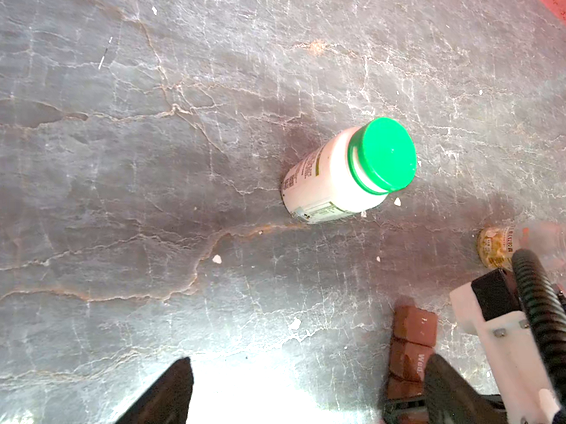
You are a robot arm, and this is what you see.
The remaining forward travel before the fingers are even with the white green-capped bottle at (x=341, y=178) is 0.10 m.
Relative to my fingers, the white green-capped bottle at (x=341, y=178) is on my right.
